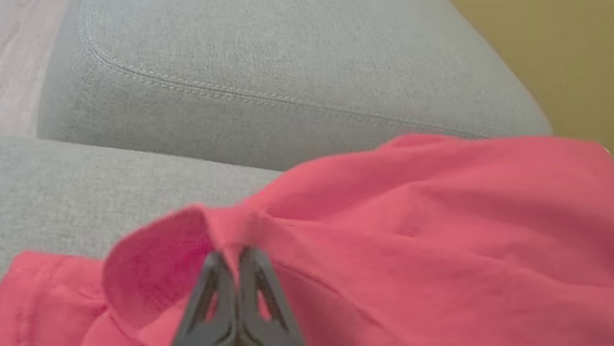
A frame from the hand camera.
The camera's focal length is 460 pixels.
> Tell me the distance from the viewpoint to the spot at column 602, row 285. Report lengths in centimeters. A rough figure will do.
27 cm
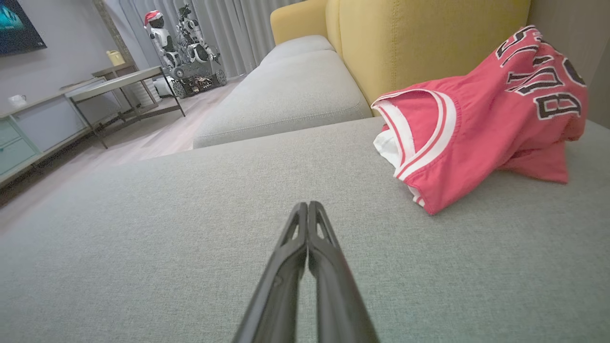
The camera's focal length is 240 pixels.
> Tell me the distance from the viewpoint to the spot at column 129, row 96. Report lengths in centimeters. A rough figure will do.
264 cm
